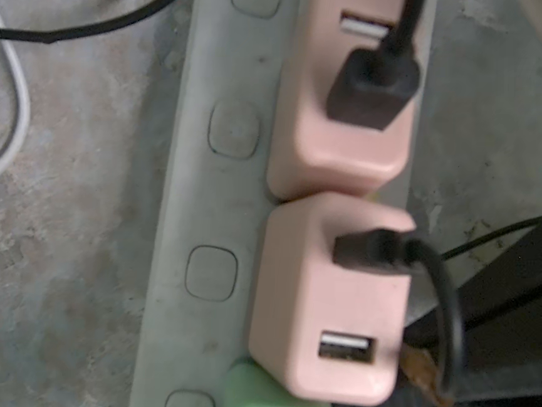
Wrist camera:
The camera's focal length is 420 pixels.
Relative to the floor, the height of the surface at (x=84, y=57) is 0.000 metres.
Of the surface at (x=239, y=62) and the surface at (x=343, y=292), the surface at (x=343, y=292) is higher.
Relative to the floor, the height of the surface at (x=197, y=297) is 0.028 metres.
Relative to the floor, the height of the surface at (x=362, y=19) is 0.069 metres.
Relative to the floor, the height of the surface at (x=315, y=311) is 0.073 metres.
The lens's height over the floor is 0.159 metres.
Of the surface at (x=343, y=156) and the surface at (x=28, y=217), the surface at (x=343, y=156) is higher.
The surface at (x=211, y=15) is 0.027 metres above the floor.
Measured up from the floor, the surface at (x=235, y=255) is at 0.028 metres.
